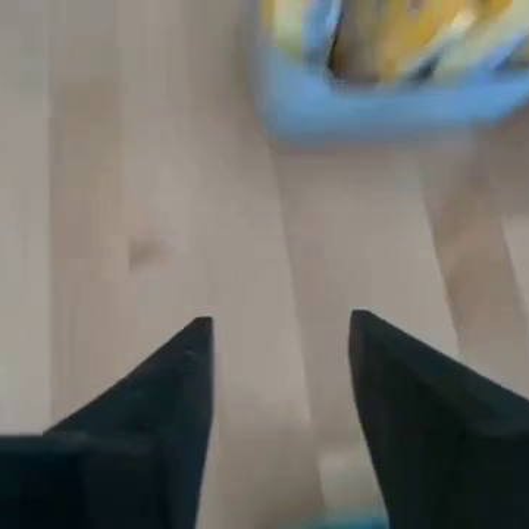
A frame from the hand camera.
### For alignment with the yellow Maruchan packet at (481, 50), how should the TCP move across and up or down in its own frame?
12.0cm right, then 7.4cm up

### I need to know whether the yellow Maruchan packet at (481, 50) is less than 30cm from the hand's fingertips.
yep

